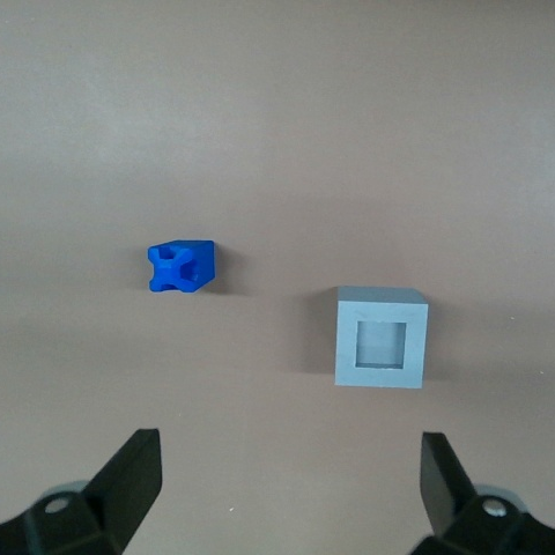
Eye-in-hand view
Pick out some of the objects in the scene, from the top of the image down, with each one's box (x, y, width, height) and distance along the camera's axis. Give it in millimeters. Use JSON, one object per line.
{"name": "blue plastic block", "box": [148, 240, 67, 53], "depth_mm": 447}
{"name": "blue plastic block", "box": [335, 287, 94, 101], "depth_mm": 467}

